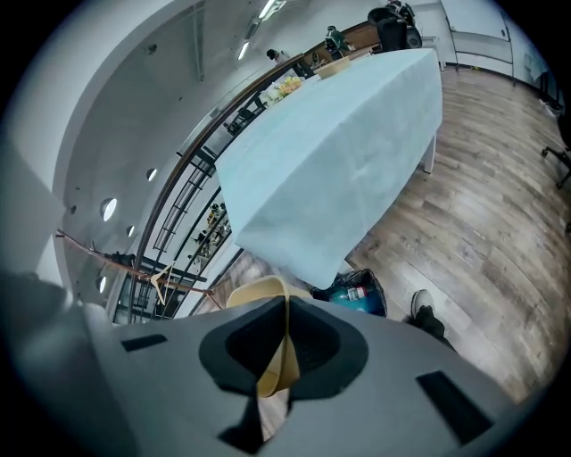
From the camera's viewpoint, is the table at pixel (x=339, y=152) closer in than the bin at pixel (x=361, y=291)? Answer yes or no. Yes
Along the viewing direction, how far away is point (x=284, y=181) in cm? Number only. 15.5
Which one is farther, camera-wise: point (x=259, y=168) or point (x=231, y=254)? point (x=231, y=254)
